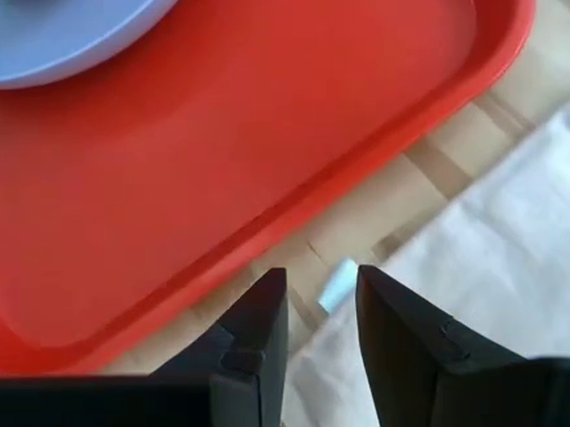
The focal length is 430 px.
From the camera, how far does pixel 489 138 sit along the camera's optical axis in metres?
0.21

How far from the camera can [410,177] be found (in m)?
0.21

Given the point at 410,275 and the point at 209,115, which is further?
the point at 209,115

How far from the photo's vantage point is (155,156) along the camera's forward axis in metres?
0.24

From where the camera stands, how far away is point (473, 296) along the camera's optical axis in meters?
0.19

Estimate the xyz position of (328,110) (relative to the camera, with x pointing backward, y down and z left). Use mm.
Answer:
(-231, -56, -23)

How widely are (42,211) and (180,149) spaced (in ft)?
0.29

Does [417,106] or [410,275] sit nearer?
[410,275]

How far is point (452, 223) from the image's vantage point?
0.20 m

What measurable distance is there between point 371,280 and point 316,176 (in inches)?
5.18

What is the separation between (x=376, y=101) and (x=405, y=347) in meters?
0.18

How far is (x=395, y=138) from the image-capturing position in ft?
0.66

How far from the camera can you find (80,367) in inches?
7.73

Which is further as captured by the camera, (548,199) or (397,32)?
(397,32)

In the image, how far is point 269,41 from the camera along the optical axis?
250 millimetres

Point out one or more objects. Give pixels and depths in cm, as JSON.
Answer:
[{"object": "folded cloth napkin", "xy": [533, 223], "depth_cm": 19.1}]

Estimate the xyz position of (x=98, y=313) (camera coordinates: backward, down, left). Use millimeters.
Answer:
(-223, 53, 98)

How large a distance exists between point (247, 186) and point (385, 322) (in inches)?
6.21
